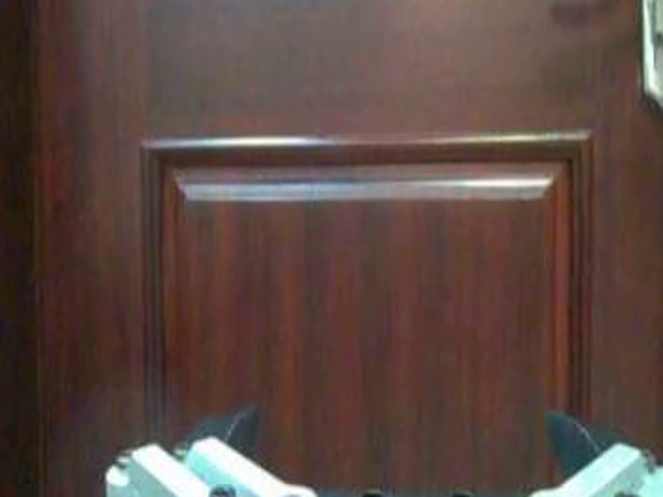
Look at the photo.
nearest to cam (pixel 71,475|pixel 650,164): pixel 650,164
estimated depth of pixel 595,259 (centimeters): 55.5
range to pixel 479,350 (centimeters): 57.6
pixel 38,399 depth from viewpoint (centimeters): 62.0
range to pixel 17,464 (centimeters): 59.8
